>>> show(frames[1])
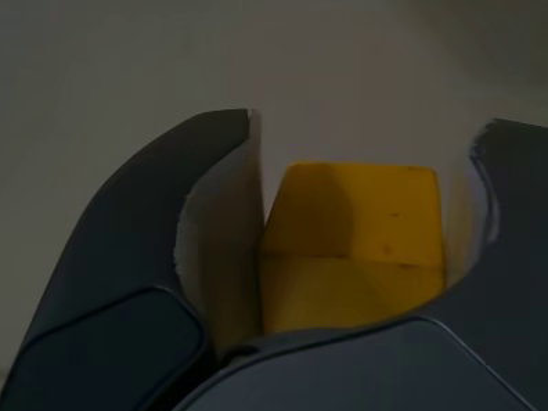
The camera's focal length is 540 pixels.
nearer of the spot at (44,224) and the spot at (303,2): the spot at (303,2)
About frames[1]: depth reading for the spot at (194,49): 208 millimetres
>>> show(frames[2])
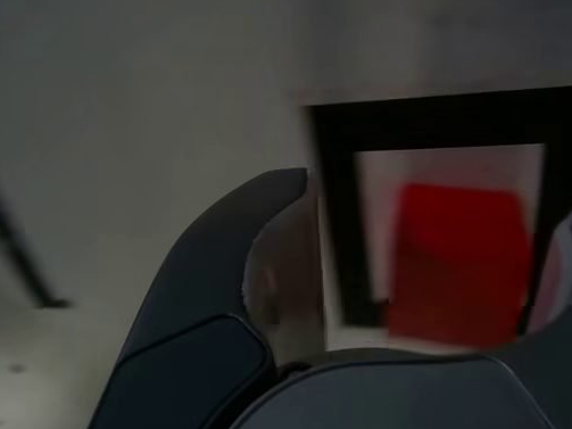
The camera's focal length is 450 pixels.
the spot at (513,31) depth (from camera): 130 millimetres
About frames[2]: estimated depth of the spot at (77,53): 180 millimetres
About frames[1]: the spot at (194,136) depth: 106 millimetres
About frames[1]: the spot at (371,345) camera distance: 66 millimetres
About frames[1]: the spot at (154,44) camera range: 209 millimetres
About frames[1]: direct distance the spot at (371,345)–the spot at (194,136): 57 millimetres
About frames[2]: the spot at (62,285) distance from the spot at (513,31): 254 millimetres
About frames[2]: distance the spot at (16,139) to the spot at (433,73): 188 millimetres
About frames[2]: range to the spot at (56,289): 265 millimetres
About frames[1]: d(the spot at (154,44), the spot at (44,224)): 119 millimetres
